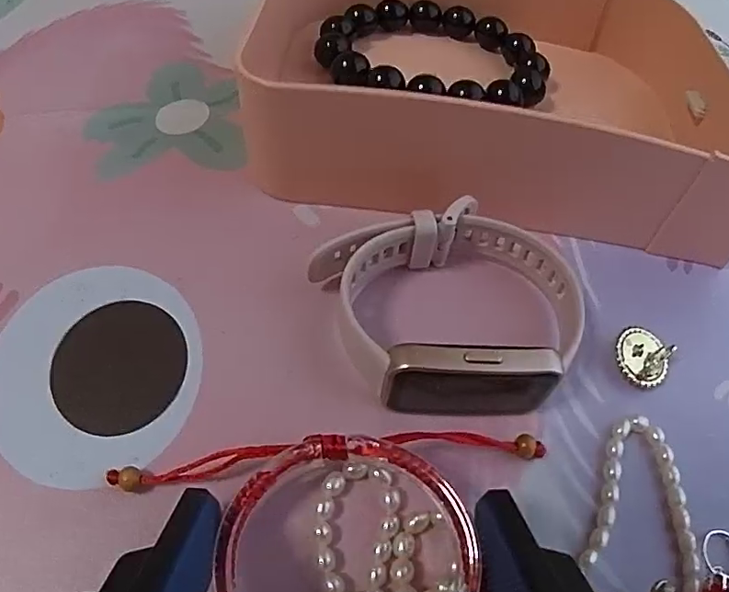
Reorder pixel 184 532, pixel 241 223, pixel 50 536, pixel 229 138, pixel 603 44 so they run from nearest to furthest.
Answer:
pixel 184 532 < pixel 50 536 < pixel 241 223 < pixel 229 138 < pixel 603 44

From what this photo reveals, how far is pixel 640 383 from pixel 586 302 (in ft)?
0.103

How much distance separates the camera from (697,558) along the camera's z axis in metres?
0.123

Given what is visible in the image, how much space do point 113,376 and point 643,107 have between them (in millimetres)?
242

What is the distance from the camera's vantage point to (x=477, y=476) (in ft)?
0.449

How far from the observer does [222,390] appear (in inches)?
5.71

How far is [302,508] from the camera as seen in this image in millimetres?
129

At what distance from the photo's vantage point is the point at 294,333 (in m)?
0.156

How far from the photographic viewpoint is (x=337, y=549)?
0.124 m

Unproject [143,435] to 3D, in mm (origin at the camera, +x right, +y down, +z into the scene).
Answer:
(-58, 36, 136)

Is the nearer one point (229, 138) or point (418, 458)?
point (418, 458)

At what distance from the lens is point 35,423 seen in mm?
135

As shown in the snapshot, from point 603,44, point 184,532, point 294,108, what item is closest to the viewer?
point 184,532

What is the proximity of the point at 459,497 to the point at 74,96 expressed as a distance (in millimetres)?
217

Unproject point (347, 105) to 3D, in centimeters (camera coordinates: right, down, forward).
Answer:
(-0.4, -5.2, 14.7)

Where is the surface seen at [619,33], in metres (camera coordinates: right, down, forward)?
(0.125, -0.131, 0.237)

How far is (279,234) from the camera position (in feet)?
0.573

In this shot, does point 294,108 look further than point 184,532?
Yes

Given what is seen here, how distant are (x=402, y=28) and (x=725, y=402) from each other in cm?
20.6

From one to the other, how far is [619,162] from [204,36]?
0.622 ft

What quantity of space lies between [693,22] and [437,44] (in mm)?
119

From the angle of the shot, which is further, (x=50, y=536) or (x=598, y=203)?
(x=598, y=203)

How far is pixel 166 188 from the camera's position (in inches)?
7.19
